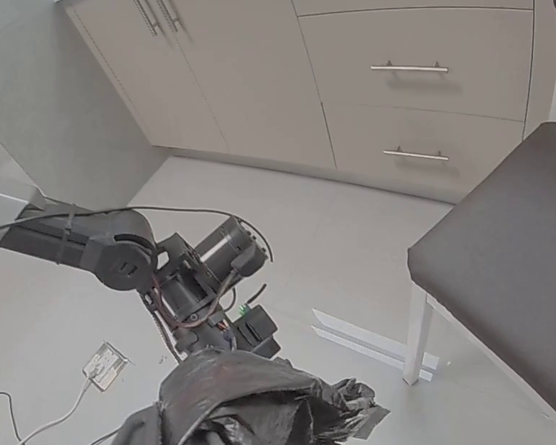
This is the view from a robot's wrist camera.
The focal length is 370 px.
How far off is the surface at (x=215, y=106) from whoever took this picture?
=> Maybe 42.8 in.
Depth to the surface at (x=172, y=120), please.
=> 49.0 in, roughly.
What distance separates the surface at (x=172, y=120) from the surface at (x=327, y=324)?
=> I'd say 33.2 in.
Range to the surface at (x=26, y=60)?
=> Looks like 36.1 in.
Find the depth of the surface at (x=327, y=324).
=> Maybe 35.5 in.
